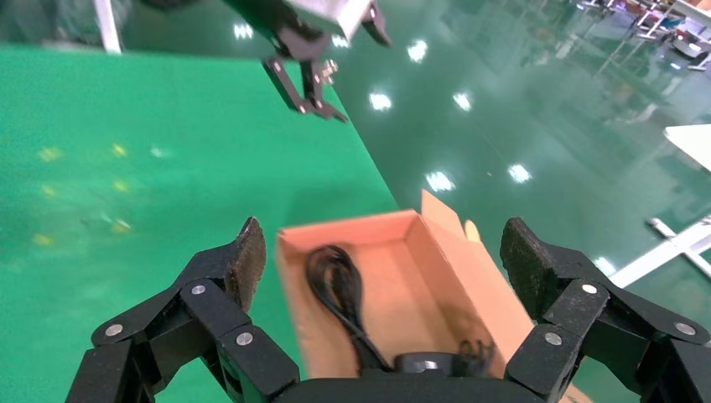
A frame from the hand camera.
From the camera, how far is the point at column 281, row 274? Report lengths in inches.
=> about 16.2 in
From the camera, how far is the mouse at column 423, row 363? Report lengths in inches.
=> about 14.8 in
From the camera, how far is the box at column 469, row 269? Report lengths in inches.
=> about 18.7 in
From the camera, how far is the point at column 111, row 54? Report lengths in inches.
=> about 22.4 in
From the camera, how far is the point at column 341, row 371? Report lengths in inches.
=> about 14.2 in
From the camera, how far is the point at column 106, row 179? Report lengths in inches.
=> about 16.5 in
